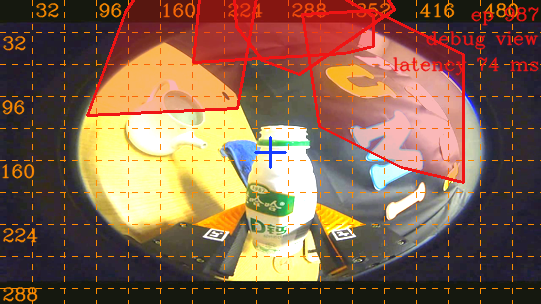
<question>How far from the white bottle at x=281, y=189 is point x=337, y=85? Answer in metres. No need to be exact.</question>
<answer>0.61 metres</answer>
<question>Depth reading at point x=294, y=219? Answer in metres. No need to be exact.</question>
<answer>0.09 metres</answer>
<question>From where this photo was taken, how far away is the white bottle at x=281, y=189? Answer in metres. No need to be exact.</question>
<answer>0.09 metres</answer>
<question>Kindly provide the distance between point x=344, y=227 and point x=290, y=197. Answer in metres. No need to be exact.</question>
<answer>0.06 metres</answer>
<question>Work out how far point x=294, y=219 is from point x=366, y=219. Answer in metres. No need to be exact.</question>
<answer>0.60 metres</answer>
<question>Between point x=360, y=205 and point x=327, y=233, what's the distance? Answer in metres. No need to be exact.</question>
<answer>0.51 metres</answer>
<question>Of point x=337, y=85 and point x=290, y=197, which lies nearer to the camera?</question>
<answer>point x=290, y=197</answer>
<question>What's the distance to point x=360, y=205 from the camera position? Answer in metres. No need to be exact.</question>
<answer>0.41 metres</answer>
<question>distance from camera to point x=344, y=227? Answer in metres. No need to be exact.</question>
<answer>0.08 metres</answer>
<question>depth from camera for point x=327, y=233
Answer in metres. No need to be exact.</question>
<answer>0.07 metres</answer>
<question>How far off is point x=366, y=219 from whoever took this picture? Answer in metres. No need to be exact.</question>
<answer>0.40 metres</answer>
